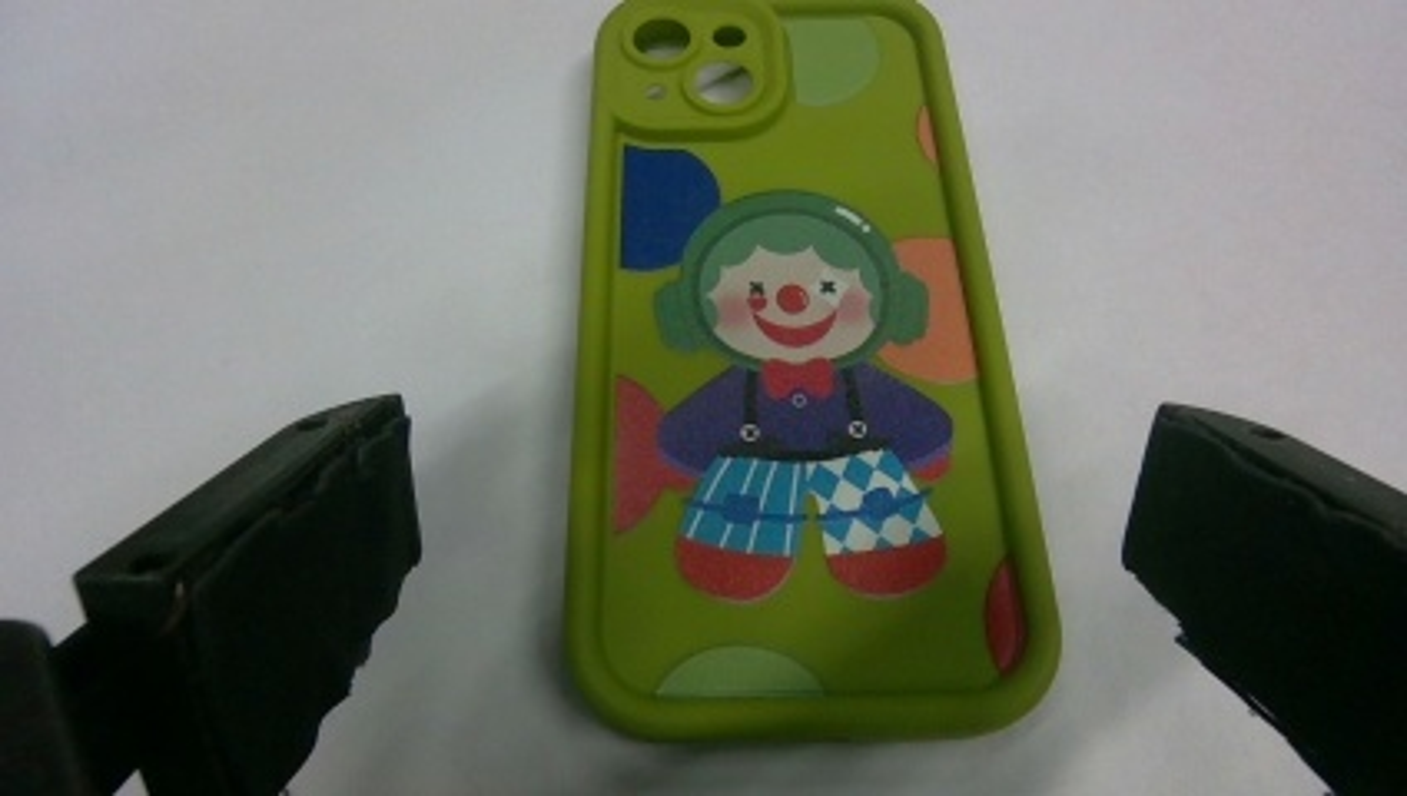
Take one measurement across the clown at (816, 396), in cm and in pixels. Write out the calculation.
Physical span ≈ 4.0 cm
Endpoints: (691, 396), (924, 396)
Apparent span = 924 - 691 = 233 px
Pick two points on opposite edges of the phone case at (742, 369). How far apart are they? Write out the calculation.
Physical span ≈ 7.4 cm
Endpoints: (579, 369), (1007, 369)
Apparent span = 1007 - 579 = 428 px
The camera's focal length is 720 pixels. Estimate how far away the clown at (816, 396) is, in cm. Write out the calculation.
Distance = focal length · physical span / apparent span = 720 · 4.0 / 233 = 12.4 cm
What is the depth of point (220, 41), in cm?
17.1
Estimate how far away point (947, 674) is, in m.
0.107
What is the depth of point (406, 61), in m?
0.168
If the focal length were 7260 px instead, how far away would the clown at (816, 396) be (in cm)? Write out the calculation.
Distance = focal length · physical span / apparent span = 7260 · 4.0 / 233 = 124.6 cm
